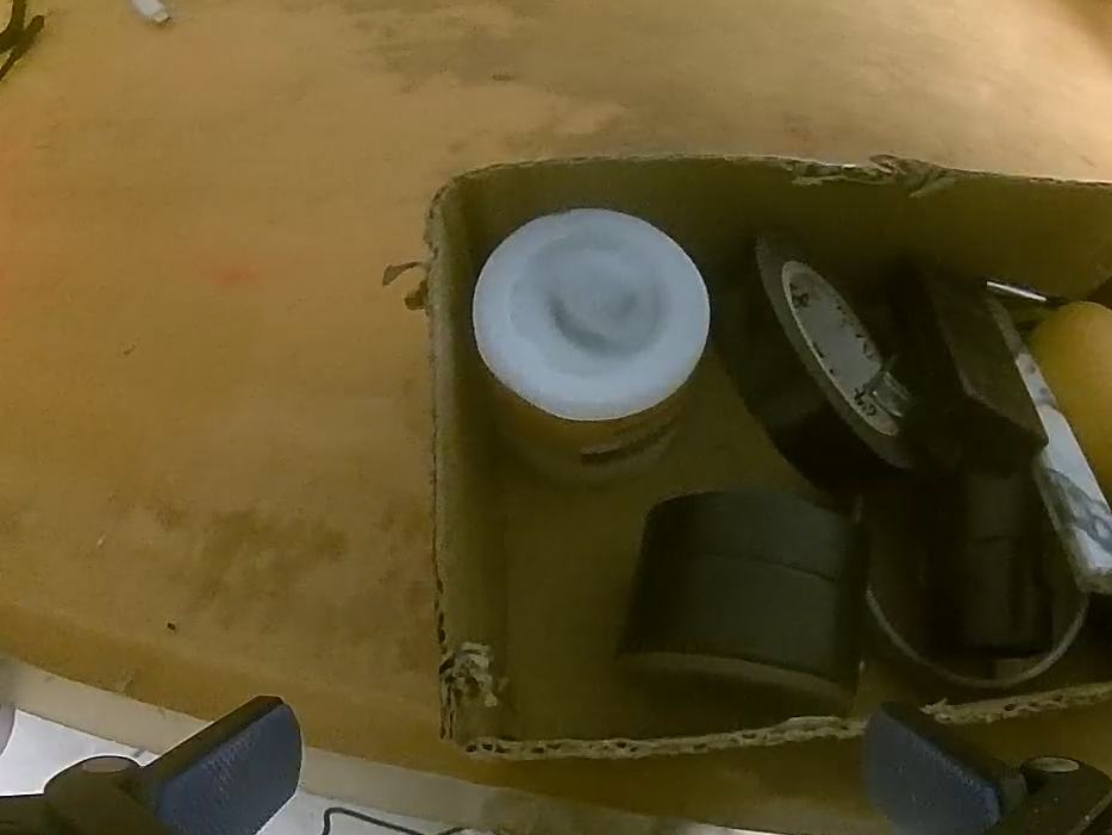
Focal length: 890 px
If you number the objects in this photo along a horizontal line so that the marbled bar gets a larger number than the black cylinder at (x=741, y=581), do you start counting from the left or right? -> left
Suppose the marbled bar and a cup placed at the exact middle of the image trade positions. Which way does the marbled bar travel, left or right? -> left
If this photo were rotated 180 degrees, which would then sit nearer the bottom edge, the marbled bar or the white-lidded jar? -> the white-lidded jar
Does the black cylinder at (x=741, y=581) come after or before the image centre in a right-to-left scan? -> before
